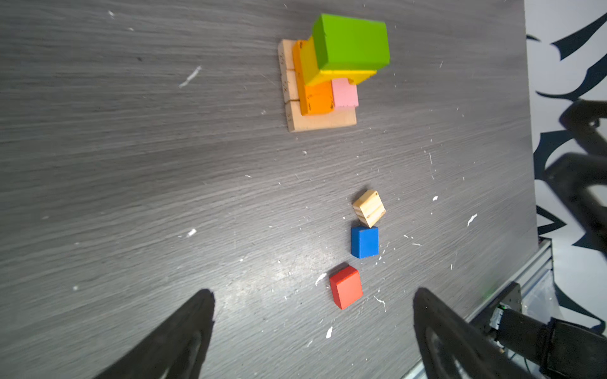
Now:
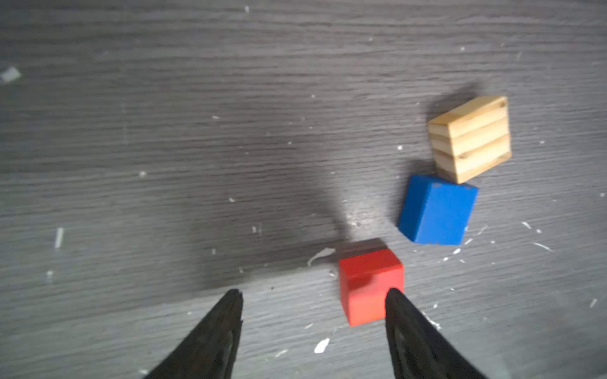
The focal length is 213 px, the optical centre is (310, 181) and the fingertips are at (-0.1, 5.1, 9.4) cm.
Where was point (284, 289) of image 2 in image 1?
[306, 302]
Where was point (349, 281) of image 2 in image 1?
[337, 286]
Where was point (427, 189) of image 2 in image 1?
[358, 233]
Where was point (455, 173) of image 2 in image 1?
[367, 223]
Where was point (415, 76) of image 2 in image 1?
[343, 188]
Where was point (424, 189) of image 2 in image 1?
[357, 233]
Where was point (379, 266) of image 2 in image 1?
[348, 276]
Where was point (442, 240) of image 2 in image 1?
[371, 254]
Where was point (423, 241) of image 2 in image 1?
[363, 257]
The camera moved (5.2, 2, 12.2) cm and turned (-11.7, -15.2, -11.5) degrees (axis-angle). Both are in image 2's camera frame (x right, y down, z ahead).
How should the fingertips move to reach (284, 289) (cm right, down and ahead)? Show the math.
Same point in image 1: (306, 302)
Lens distortion: small
Corrected for the turn = (306, 302) rotated by (11.7, 15.2, 11.5) degrees = (343, 254)
Parallax in x = 343 - 284 = 59 px
Pixels from centre = 343 - 310 = 33 px
Depth = (focal length * move right - pixels from centre * move ahead) / parallax = (213 * 5.2 - 33 * 12.2) / 59 = (1107.6 - 402.6) / 59 = 705 / 59 = 11.9 cm
Right of the camera ~ -1.5 cm
Down from the camera ~ 5.7 cm
From the fingertips = (right, down, depth) - fingertips = (-1.5, 5.7, 11.9) - (-0.1, 5.1, 9.4) = (-1.4, 0.6, 2.5) cm
Between the fingers? no
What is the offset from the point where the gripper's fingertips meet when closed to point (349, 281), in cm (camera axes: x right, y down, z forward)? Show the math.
Same point in image 1: (337, 286)
Lens distortion: small, but non-square pixels can throw off triangulation
Estimated depth ~ 10.4 cm
Right of the camera ~ 1.9 cm
Down from the camera ~ 4.6 cm
From the fingertips = (right, down, depth) - fingertips = (1.9, 4.6, 10.4) - (-0.1, 5.1, 9.4) = (2.0, -0.5, 1.0) cm
Between the fingers? maybe
